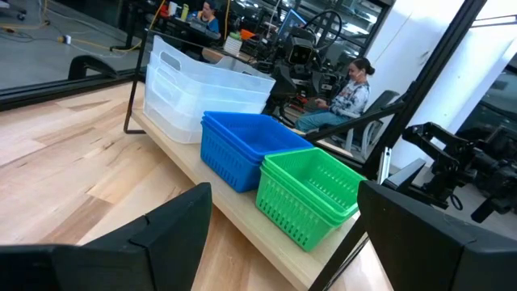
* **width of the green basket at (315,207) (centimetres):** 11.3
* **farther from viewpoint the green basket at (315,207) vs the blue basket at (236,169):** blue basket
* **d(the green basket at (315,207), the blue basket at (236,169)) (centimetres):** 12.0
